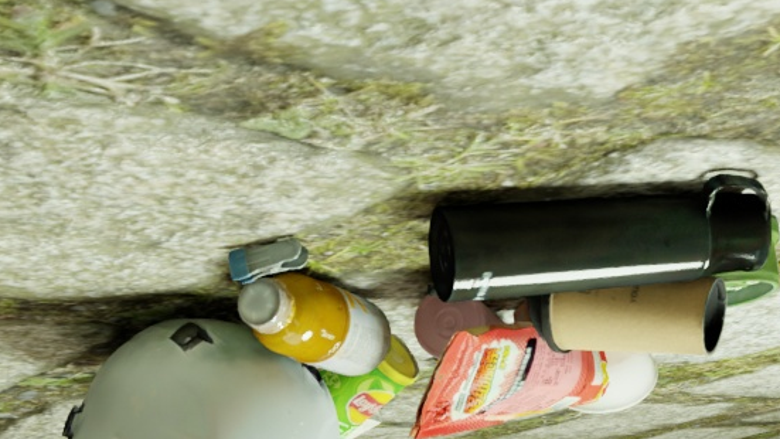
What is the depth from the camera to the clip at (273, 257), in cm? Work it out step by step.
Edges: (228, 268), (307, 248)
True span across the view ≈ 5.8 cm
Apparent span = sqrt((307 - 228)^2 + (268 - 248)^2) = 81 px
Focal length ≈ 1300 px
Distance from the camera = focal length * true span / apparent span = 1300 * 5.8 / 81 = 93.1 cm
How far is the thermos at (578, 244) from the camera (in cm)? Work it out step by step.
Edges: (429, 259), (771, 220)
True span across the view ≈ 24.5 cm
Apparent span = sqrt((771 - 429)^2 + (259 - 220)^2) = 344 px
Distance from the camera = focal length * true span / apparent span = 1300 * 24.5 / 344 = 92.6 cm
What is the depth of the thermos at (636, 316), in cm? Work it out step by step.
Edges: (530, 322), (725, 302)
True span across the view ≈ 15.3 cm
Apparent span = sqrt((725 - 530)^2 + (322 - 302)^2) = 196 px
Distance from the camera = focal length * true span / apparent span = 1300 * 15.3 / 196 = 101.5 cm
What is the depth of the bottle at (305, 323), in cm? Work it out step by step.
Edges: (239, 295), (388, 349)
True span across the view ≈ 12.8 cm
Apparent span = sqrt((388 - 239)^2 + (349 - 295)^2) = 158 px
Distance from the camera = focal length * true span / apparent span = 1300 * 12.8 / 158 = 105.3 cm
